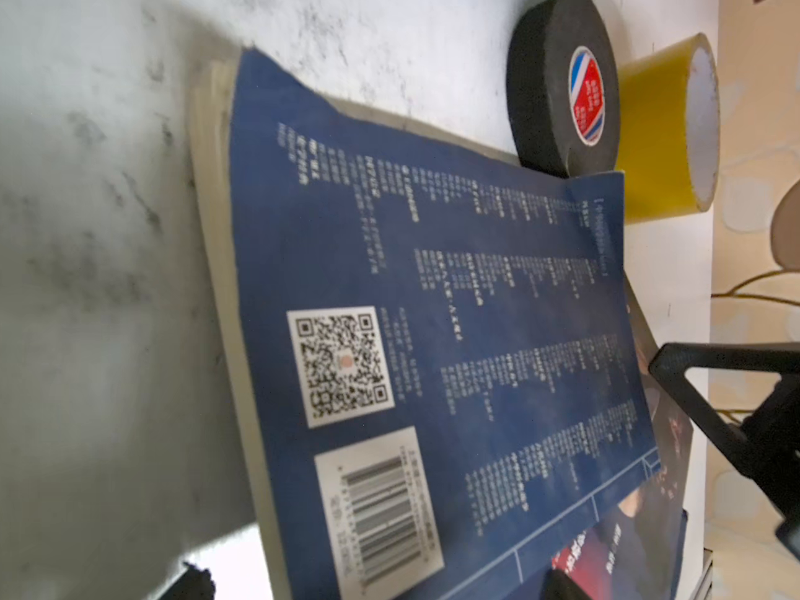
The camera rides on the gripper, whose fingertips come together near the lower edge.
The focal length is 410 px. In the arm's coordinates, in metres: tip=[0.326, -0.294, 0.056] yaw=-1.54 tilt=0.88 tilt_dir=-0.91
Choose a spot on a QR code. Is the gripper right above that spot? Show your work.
QR code: at (343, 366)
Where the gripper would land: (377, 591)
Offset right in the picture ≈ -0.003 m
Offset up in the picture ≈ 0.048 m
Picture right, in the arm's axes = (cos(yaw), sin(yaw)) = (cos(-1.54), sin(-1.54)) = (0.031, -1.000)
Picture up, in the arm's axes = (-sin(yaw), cos(yaw)) = (1.000, 0.031)
Move = offset right * picture right + offset up * picture up = -0.003 * (0.031, -1.000) + 0.048 * (1.000, 0.031) = (0.048, 0.004) m
New position = tip + move = (0.326, -0.294) + (0.048, 0.004) = (0.374, -0.290) m
Length of the move = sqrt(0.048^2 + 0.004^2) = 0.048 m
Lined up (within 0.02 m)? 0.048 >= 0.02, so no
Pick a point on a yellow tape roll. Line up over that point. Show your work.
Yellow tape roll: at (665, 127)
Where the gripper would land: (377, 591)
Offset right in the picture ≈ 0.196 m
Offset up in the picture ≈ 0.162 m
Picture right, in the arm's axes = (cos(yaw), sin(yaw)) = (cos(-1.54), sin(-1.54)) = (0.031, -1.000)
Picture up, in the arm's axes = (-sin(yaw), cos(yaw)) = (1.000, 0.031)
Move = offset right * picture right + offset up * picture up = 0.196 * (0.031, -1.000) + 0.162 * (1.000, 0.031) = (0.168, -0.191) m
New position = tip + move = (0.326, -0.294) + (0.168, -0.191) = (0.494, -0.485) m
Length of the move = sqrt(0.168^2 + (-0.191)^2) = 0.254 m
Lined up already (within 0.02 m)? 0.254 >= 0.02, so no
